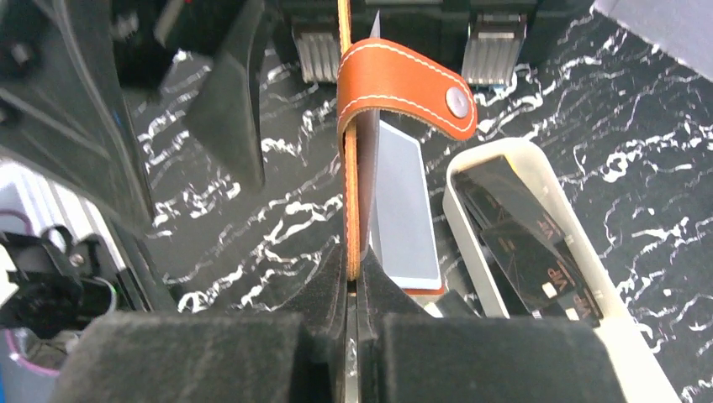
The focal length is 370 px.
Which is closer to where the photo was taken from, the point at [668, 290] or the point at [308, 46]?
The point at [668, 290] is closer to the camera.
How far back from the lens is the point at [179, 211]?
The point at [179, 211] sits about 48.8 cm away.
Find the distance between the point at [24, 120] and the point at [668, 290].
Straight line: 53.4 cm.
